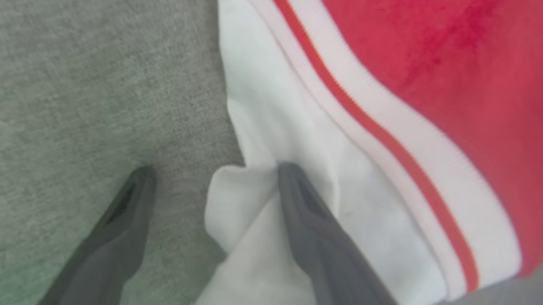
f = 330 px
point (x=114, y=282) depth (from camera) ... 7 cm
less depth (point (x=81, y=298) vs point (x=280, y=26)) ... Point (x=81, y=298)
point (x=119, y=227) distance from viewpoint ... 7 cm
